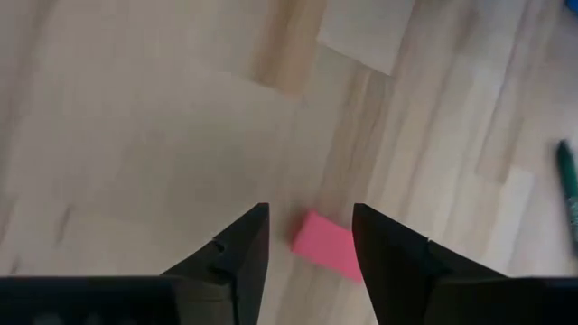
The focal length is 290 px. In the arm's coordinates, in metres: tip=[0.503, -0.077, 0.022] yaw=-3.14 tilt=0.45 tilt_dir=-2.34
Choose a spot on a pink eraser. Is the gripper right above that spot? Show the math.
Pink eraser: pixel (323, 245)
Spot straight below the gripper: (295, 205)
Offset right in the image ≈ 0.014 m
Offset up in the image ≈ -0.019 m
Image right, in the arm's axes = (cos(yaw), sin(yaw)) = (cos(-3.14), sin(-3.14)) = (-1.000, -0.002)
Image up, in the arm's axes = (-sin(yaw), cos(yaw)) = (0.002, -1.000)
Move = offset right · image right + offset up · image up = 0.014 · (-1.000, -0.002) + (-0.019) · (0.002, -1.000) = (-0.014, 0.019) m
New position = tip + move = (0.503, -0.077) + (-0.014, 0.019) = (0.489, -0.058) m
Distance to move = √((-0.014)² + 0.019²) = 0.024 m
Lined up (within 0.02 m)? 0.024 ≥ 0.02, so no
